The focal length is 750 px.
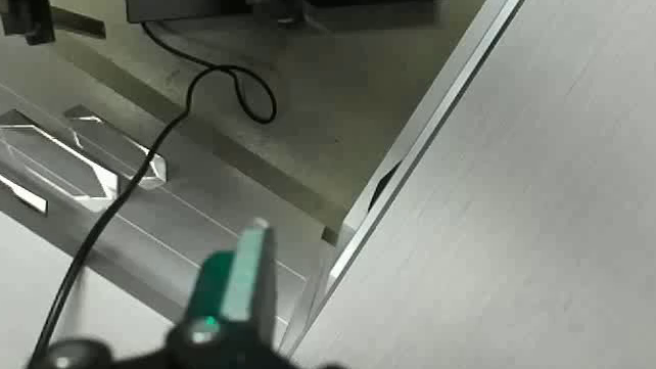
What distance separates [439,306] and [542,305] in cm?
7.9

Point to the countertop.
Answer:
(600,107)

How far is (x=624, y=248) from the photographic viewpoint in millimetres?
574

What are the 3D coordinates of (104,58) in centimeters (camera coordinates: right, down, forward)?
(-46.1, -26.0, 155.3)

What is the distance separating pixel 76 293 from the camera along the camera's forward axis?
2.062 ft

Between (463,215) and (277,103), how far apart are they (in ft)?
3.220

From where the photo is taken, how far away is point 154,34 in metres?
1.531

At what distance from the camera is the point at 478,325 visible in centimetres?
59.6

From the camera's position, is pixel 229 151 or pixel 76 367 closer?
pixel 76 367

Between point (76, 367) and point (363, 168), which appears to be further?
point (363, 168)

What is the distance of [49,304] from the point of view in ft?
2.090

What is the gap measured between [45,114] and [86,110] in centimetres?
15.1

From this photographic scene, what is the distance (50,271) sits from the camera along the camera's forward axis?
63.3 cm

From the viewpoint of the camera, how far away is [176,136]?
1.430 m

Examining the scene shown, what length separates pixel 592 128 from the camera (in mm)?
563

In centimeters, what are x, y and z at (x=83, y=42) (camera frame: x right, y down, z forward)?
(-50.5, -29.4, 155.0)

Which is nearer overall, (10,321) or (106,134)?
(10,321)

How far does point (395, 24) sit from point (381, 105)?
16.4 cm
